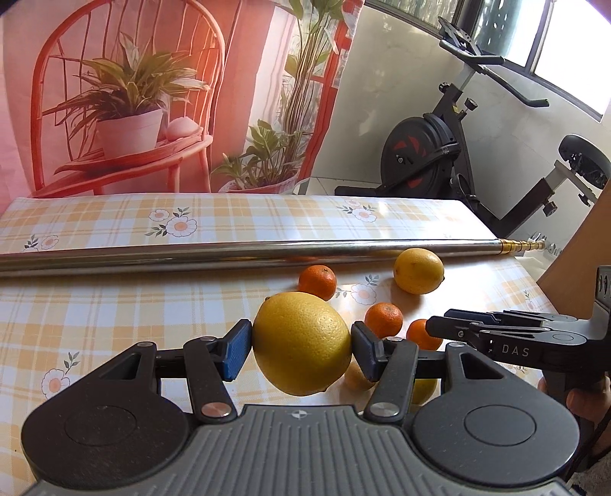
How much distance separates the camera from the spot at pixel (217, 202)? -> 0.354 meters.
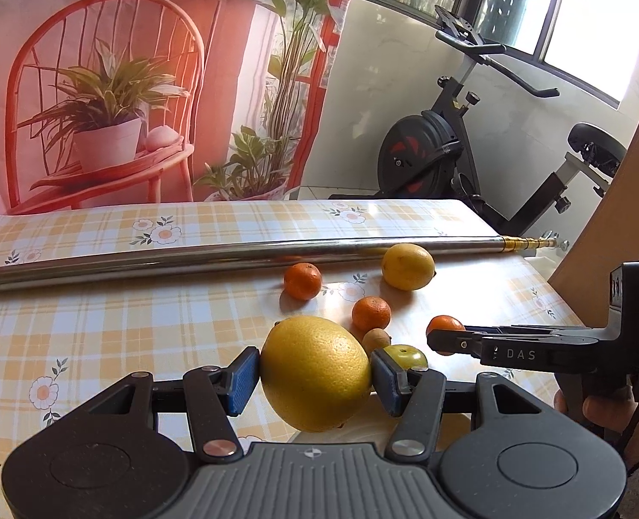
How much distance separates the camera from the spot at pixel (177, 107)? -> 0.518 meters.
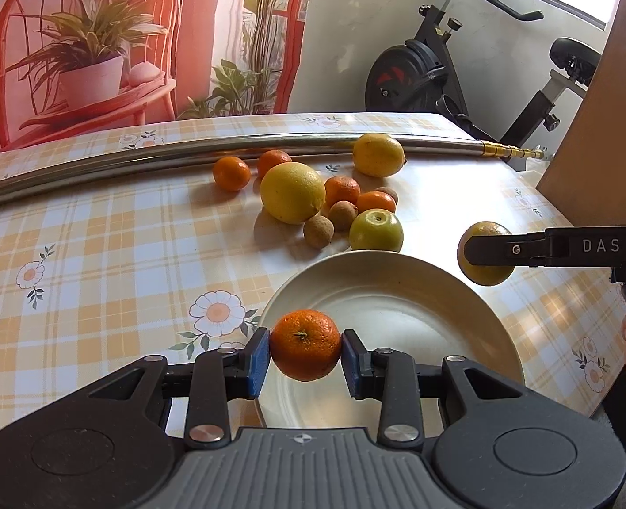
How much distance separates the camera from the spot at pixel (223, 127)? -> 0.405 meters.
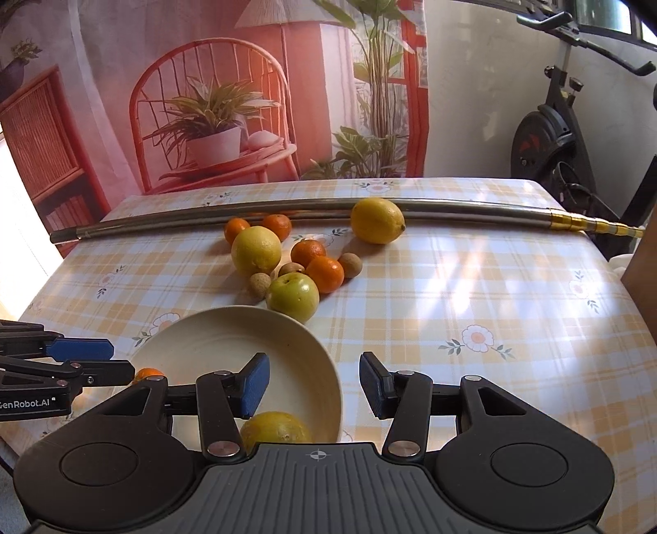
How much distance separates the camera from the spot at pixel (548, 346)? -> 0.235 meters.
